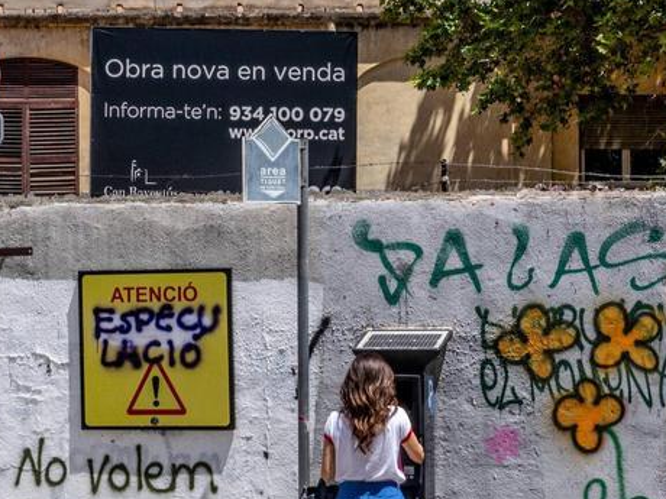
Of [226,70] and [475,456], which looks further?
[226,70]

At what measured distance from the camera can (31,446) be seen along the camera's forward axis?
8.49m

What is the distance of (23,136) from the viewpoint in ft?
77.7

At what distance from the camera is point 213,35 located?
13.0 meters

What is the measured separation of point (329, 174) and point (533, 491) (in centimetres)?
620

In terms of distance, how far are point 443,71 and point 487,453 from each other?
12.0m

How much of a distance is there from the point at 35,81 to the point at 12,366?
15.6 metres

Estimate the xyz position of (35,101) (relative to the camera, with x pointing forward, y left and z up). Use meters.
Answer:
(23.56, 4.69, 2.32)

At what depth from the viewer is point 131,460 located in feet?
27.3

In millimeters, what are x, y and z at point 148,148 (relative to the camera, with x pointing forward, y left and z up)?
(13425, 1666, 913)

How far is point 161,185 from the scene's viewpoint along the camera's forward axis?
1367 centimetres

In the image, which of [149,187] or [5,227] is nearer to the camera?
[5,227]

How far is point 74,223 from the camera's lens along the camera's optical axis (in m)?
8.51

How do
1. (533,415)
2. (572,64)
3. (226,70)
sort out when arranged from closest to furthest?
(533,415) → (226,70) → (572,64)

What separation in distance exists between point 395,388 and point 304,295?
0.70 metres

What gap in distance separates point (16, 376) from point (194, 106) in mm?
5153

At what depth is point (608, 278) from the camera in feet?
25.0

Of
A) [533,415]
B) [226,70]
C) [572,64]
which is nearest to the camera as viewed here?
[533,415]

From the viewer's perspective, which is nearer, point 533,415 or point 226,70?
point 533,415

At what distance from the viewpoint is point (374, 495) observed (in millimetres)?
7083

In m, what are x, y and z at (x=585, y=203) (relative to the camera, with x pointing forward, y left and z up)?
(7.70, -1.34, 0.24)

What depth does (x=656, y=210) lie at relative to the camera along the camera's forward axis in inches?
298

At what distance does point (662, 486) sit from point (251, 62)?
23.7ft
